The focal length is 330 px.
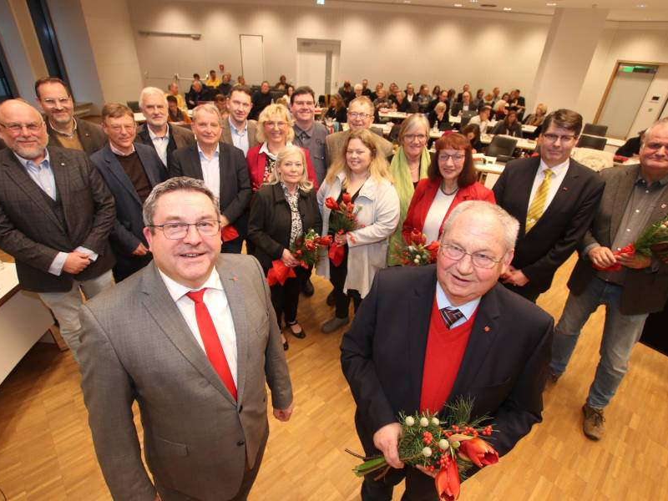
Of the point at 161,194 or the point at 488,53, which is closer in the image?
the point at 161,194

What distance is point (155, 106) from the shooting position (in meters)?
3.11

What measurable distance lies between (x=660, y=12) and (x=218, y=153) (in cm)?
1318

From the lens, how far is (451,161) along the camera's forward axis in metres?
2.33

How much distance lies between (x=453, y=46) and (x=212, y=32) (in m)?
9.59

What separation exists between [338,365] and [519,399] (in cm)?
192

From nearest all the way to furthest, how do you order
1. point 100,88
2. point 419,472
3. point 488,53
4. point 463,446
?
point 463,446
point 419,472
point 100,88
point 488,53

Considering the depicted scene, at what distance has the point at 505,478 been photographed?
2218 millimetres

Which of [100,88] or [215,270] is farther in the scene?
[100,88]

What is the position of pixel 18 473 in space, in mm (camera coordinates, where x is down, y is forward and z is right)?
(1411, 2152, -1989)

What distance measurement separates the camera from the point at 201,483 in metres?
1.35

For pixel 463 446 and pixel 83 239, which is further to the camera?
pixel 83 239

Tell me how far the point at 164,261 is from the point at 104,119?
6.99ft

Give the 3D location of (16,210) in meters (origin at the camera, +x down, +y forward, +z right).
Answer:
(-0.25, 2.09, -1.94)

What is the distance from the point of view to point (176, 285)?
47.7 inches

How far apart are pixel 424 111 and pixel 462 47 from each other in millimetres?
4865

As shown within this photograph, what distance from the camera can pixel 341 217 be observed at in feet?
8.83

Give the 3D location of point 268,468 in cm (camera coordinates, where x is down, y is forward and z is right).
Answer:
(144, 223, -43)

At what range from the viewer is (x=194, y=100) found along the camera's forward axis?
10511 millimetres

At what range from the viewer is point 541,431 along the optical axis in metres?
2.54

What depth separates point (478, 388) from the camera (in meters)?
1.28

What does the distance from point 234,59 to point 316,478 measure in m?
14.9

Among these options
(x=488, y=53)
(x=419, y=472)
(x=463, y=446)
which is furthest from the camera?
(x=488, y=53)
